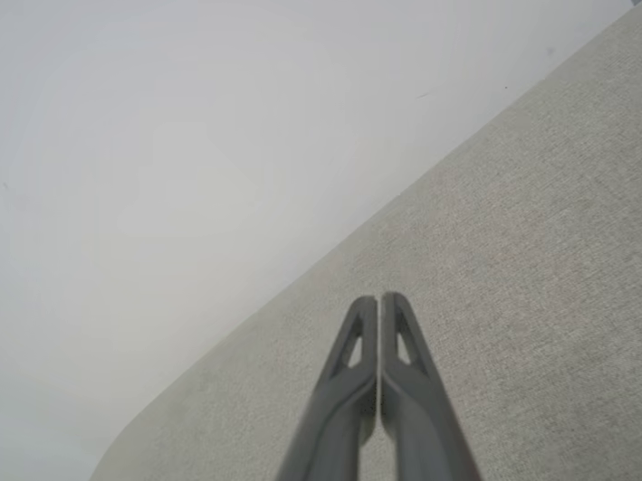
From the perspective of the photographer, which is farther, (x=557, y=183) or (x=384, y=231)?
(x=384, y=231)

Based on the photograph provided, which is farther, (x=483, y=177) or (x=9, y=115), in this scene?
(x=9, y=115)

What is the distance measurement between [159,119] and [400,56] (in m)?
0.311

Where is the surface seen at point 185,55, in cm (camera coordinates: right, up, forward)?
(-16.2, 22.3, 55.3)

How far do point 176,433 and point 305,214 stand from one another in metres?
0.319

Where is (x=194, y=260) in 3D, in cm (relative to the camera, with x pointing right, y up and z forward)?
(-17.5, -2.8, 65.0)

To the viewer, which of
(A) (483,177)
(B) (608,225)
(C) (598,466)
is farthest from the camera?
(A) (483,177)

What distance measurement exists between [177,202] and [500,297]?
1.621 feet

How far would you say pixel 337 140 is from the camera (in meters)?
0.600

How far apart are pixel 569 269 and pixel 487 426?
8.7 cm

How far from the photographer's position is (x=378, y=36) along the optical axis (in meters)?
0.533

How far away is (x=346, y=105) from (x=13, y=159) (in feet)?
1.392

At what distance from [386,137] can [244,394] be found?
367mm

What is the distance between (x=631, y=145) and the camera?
235 millimetres

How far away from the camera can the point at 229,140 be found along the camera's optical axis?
603 mm

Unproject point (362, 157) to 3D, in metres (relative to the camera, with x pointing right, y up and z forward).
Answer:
(0.057, 0.113, 0.611)

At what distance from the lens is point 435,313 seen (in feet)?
0.884

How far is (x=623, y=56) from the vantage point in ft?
0.993

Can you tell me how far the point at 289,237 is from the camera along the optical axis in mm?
663

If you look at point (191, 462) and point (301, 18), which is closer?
point (191, 462)

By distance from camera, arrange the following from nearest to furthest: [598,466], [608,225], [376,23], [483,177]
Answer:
1. [598,466]
2. [608,225]
3. [483,177]
4. [376,23]

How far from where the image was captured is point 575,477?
6.31 inches

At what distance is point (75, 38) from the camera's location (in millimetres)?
535
